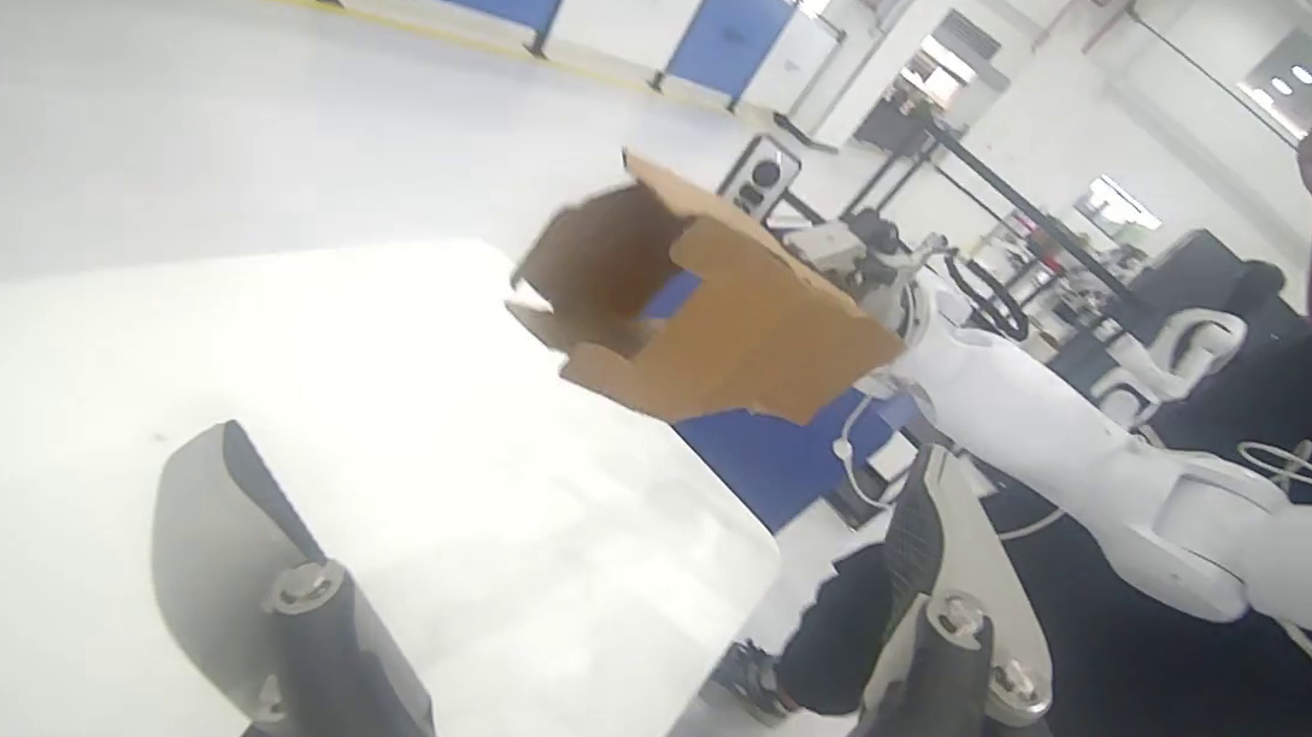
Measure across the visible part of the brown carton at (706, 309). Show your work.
True size ≈ 8.2 cm
Edge pixels: (628, 406), (768, 234)
Apparent size = √((768 - 628)² + (406 - 234)²) = 222 px
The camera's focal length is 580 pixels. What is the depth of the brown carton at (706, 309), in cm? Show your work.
Distance = focal length · true size / apparent size = 580 · 8.2 / 222 = 21.4 cm
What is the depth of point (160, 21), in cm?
192.0
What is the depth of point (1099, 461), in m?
0.427
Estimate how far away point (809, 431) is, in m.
0.784
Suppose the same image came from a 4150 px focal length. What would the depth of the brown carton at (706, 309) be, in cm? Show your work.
Distance = focal length · true size / apparent size = 4150 · 8.2 / 222 = 153.3 cm
